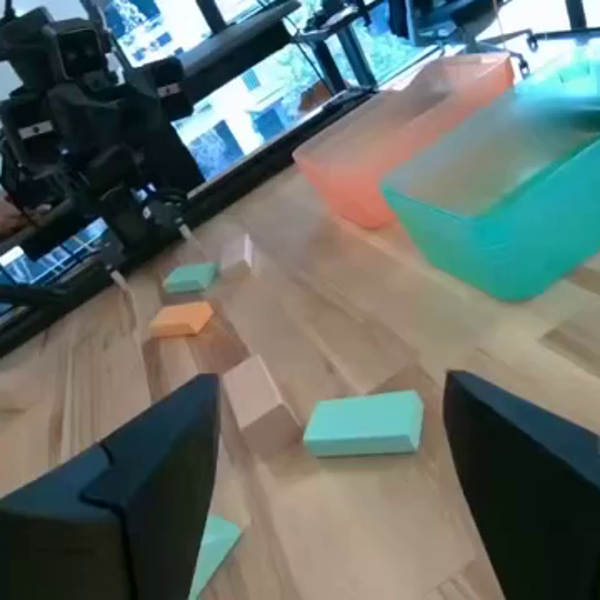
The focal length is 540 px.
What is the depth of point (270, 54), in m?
1.162
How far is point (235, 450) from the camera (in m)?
0.344
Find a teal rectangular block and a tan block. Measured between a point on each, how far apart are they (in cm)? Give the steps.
Teal rectangular block: pixel (194, 277), depth ≈ 57.4 cm
Tan block: pixel (267, 422), depth ≈ 31.2 cm
Offset across the image ≈ 12.9 cm
Depth offset = 57.4 - 31.2 = 26.2 cm
Distance = √(offset across the image² + depth offset²) = √(12.9² + 26.2²) = 29.2 cm
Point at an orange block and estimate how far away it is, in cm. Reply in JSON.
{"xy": [182, 319], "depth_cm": 50.4}
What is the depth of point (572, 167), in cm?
27.9
